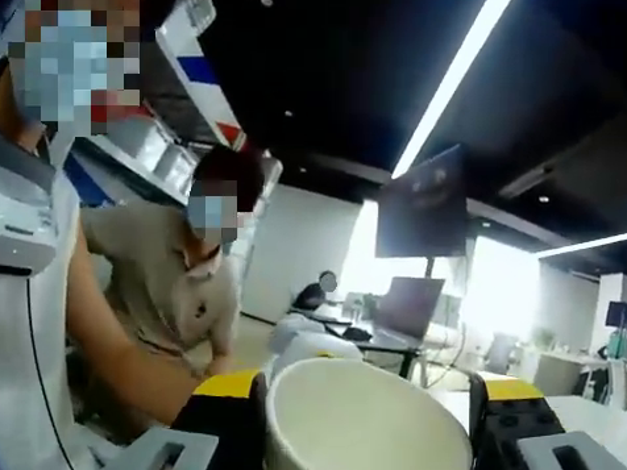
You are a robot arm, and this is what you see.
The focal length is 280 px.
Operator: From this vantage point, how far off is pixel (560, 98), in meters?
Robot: The camera sees pixel (560, 98) at a depth of 1.51 m.
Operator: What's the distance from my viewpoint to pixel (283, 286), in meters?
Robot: From the viewpoint of this photo, pixel (283, 286) is 4.74 m away.
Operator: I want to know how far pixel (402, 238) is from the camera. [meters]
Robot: The z-distance from the camera to pixel (402, 238) is 1.04 m.
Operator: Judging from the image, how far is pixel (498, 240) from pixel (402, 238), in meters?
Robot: Going straight from pixel (498, 240) to pixel (402, 238) covers 4.83 m.
